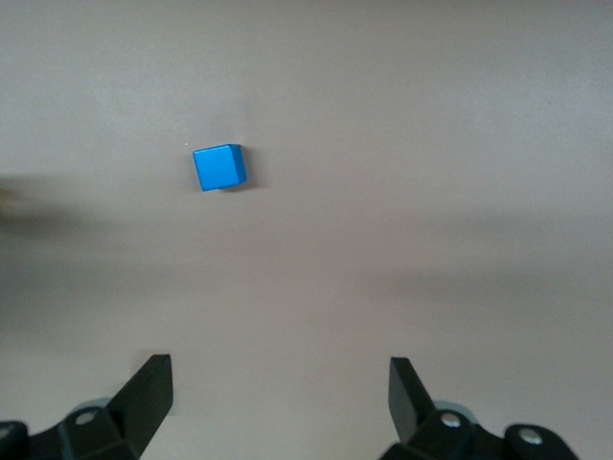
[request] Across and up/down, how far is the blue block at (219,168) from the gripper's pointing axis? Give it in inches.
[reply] left 3.7 inches and up 4.0 inches
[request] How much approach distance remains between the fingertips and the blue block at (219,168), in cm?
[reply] 29.9 centimetres
